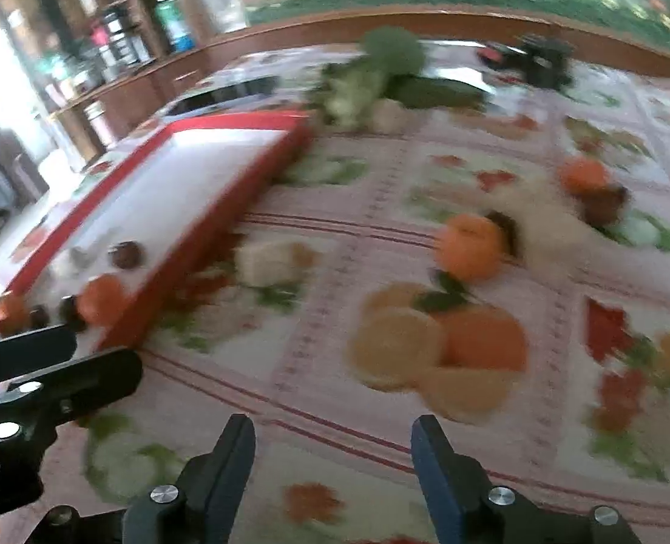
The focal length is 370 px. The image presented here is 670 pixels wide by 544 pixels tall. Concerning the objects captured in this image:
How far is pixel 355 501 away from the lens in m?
0.130

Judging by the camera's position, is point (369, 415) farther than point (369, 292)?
No

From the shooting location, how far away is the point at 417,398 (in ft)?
0.510

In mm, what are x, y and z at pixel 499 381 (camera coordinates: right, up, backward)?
(75, -48, -152)

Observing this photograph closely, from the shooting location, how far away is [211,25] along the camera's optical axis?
1224 millimetres

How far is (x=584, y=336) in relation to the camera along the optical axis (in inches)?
6.16

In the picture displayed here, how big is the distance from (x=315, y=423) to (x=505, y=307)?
0.111 m

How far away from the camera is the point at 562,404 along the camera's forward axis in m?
0.137

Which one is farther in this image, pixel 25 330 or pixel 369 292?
pixel 25 330

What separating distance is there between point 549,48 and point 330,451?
45.2 cm

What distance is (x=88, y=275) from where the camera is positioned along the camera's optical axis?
0.888 ft

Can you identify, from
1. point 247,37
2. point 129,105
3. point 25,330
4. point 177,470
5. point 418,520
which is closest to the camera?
point 418,520

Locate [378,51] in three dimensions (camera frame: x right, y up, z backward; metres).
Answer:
(0.048, 0.245, -0.359)

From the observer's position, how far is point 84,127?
163.7cm

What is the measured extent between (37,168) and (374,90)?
3.782 metres

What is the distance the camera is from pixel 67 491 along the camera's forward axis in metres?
0.146

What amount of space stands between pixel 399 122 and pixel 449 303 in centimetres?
18.6

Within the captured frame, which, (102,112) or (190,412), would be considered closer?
(190,412)

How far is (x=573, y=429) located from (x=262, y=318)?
0.169 m

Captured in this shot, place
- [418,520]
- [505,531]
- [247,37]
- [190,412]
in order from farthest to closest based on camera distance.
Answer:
[247,37]
[190,412]
[418,520]
[505,531]

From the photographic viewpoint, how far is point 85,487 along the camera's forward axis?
0.147 meters

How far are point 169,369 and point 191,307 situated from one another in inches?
1.72

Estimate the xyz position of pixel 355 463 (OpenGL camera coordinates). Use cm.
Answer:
(0.9, -7.9, -14.1)
